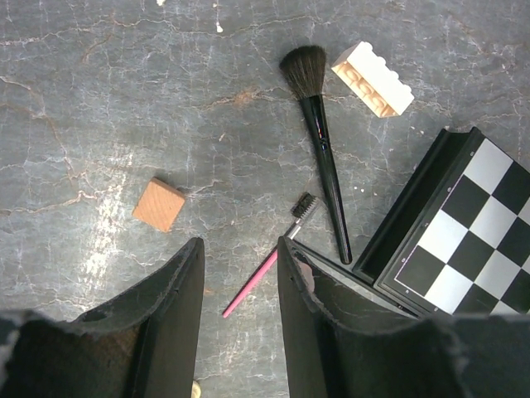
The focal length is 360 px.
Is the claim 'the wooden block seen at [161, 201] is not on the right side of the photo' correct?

yes

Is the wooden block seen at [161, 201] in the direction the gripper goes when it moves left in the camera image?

yes

